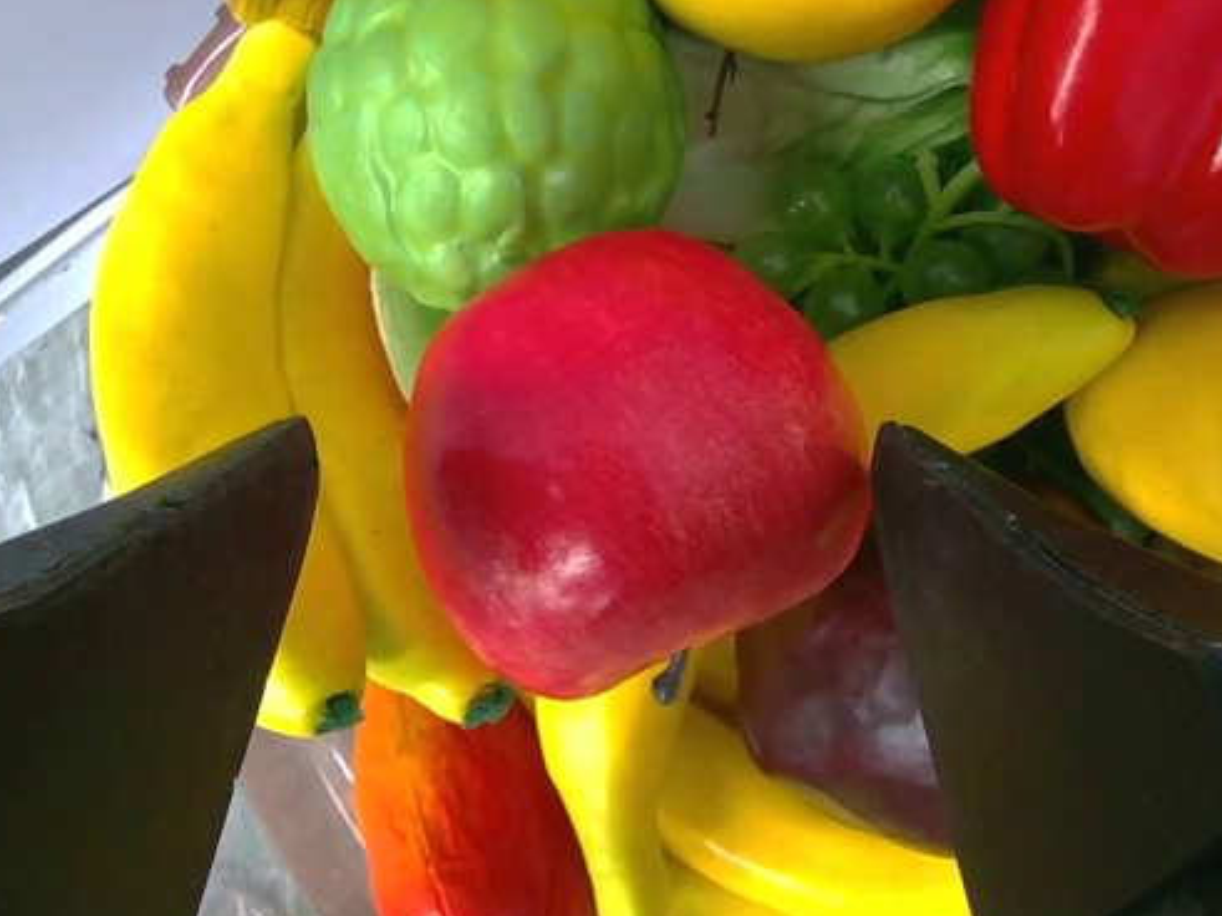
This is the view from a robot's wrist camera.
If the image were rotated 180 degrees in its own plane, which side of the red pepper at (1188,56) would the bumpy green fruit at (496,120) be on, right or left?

Right

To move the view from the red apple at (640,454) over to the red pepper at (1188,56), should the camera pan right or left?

Right

